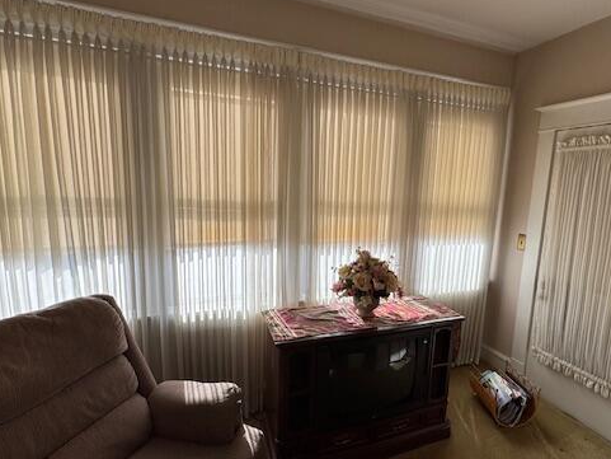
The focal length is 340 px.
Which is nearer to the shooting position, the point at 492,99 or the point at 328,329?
the point at 328,329

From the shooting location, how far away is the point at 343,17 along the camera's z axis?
2.32 m

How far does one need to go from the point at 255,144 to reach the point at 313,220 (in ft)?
2.08

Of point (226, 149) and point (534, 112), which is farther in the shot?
point (534, 112)

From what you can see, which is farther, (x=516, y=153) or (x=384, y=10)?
(x=516, y=153)

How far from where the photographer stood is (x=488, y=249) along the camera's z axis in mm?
2916

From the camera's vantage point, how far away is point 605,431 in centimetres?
211

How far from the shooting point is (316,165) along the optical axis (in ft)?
7.77

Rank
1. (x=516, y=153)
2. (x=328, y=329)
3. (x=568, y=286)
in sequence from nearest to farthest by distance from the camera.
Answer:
(x=328, y=329), (x=568, y=286), (x=516, y=153)

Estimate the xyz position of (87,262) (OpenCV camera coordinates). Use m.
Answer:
(-1.21, 0.19, 2.04)

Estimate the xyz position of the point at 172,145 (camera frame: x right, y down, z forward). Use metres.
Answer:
(-0.77, -0.49, 2.10)

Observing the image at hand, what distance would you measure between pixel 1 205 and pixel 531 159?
352cm

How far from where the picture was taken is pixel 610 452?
2.01 meters

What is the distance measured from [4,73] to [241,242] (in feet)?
4.70

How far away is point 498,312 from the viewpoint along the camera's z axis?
295cm

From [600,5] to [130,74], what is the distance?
291cm

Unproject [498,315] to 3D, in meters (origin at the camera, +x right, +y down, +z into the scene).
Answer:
(1.79, 0.79, 2.95)

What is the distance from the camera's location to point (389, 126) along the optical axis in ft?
8.21

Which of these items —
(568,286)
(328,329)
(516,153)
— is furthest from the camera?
(516,153)

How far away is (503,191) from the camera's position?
2.89m

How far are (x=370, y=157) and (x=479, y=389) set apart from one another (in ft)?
6.41

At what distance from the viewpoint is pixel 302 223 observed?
239 cm

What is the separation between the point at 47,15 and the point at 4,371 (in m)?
1.67
